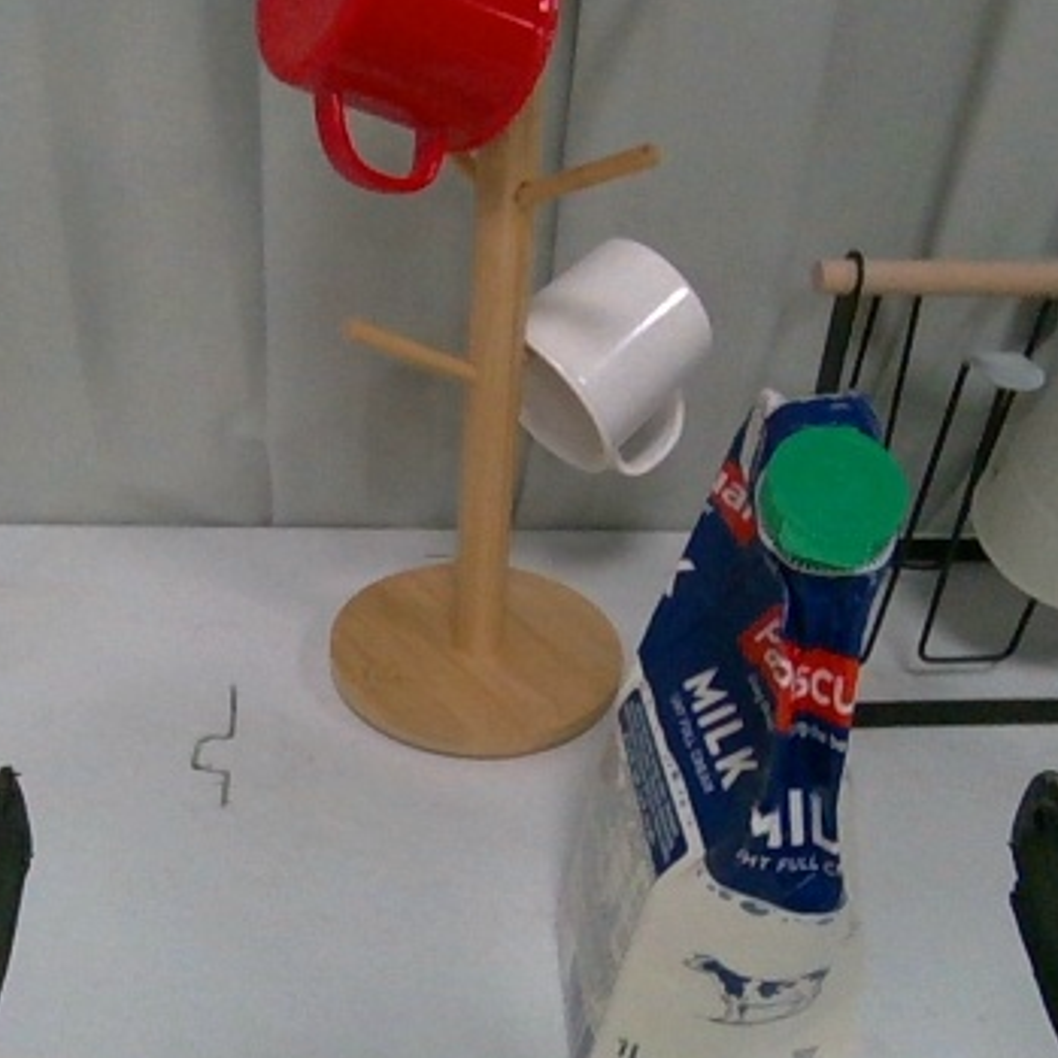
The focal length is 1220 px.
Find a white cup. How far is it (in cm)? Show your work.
Pixel: (613, 341)
Edges: (574, 464), (647, 245)
Size in pixels = √((647 − 574)² + (464 − 245)²) = 231 px
Real size ≈ 9.1 cm
Depth = focal length × real size ÷ size in pixels = 1220 × 9.1 ÷ 231 = 48.1 cm
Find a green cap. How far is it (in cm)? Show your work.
Pixel: (835, 486)
Edges: (759, 500), (907, 500)
Size in pixels = 907 − 759 = 148 px
Real size ≈ 3.1 cm
Depth = focal length × real size ÷ size in pixels = 1220 × 3.1 ÷ 148 = 25.6 cm
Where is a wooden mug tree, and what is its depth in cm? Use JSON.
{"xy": [471, 659], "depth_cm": 51.4}
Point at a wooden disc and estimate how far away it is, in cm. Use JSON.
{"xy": [519, 698], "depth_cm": 49.4}
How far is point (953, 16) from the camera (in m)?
0.47
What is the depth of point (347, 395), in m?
0.56
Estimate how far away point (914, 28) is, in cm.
47.5
